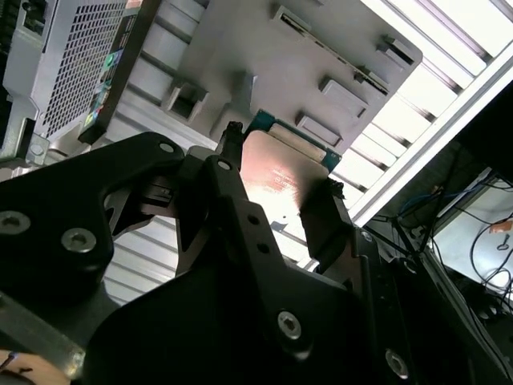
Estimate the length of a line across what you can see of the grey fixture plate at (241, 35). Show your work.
Physical span ≈ 24.1 cm
Opposite edges: (182, 60), (401, 82)
Span in pixels = √((401 - 182)² + (82 - 60)²) = 220 px
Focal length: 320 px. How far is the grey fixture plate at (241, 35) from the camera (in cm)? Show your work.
Distance from the camera = focal length · physical span / span in pixels = 320 · 24.1 / 220 = 35.1 cm
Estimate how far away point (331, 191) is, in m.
0.142
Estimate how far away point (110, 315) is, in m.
0.059
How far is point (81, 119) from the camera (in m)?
0.315
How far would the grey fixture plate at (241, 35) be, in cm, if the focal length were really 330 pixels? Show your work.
Distance from the camera = focal length · physical span / span in pixels = 330 · 24.1 / 220 = 36.2 cm
